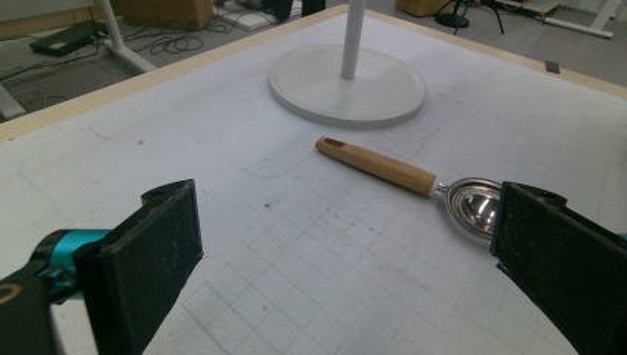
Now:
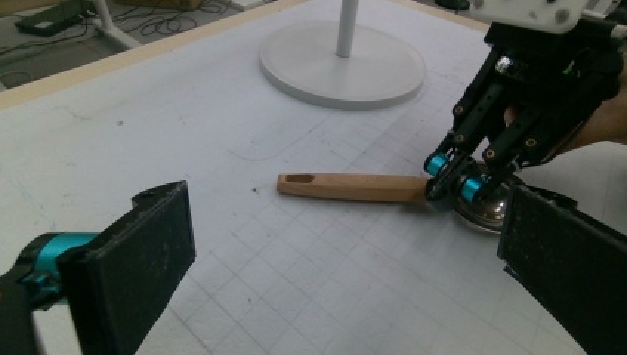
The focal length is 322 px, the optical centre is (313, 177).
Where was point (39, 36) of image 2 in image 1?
[52, 56]
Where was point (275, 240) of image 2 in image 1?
[287, 252]
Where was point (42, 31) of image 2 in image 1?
[55, 52]
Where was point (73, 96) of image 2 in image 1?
[96, 118]
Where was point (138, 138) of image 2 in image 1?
[157, 156]
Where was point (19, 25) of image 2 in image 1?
[34, 46]
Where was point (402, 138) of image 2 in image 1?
[405, 155]
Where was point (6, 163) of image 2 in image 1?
[38, 181]
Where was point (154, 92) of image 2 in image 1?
[171, 113]
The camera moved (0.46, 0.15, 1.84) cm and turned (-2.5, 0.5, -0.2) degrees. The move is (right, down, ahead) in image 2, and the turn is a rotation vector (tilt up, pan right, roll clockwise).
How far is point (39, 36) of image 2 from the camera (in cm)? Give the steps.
In image 1: (52, 56)
Lens distortion: small
Corrected for the turn = (52, 56) rotated by (2.5, -0.5, 0.2) degrees = (43, 38)
Parallax in x = 43 − 39 = 4 px, too small to triangulate
Estimated depth ≈ 162.7 cm
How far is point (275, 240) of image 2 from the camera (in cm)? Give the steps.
In image 1: (287, 252)
Lens distortion: small
Corrected for the turn = (287, 252) rotated by (2.5, -0.5, 0.2) degrees = (284, 237)
Parallax in x = 284 − 275 = 9 px, too small to triangulate
Estimated depth ≈ 22.7 cm
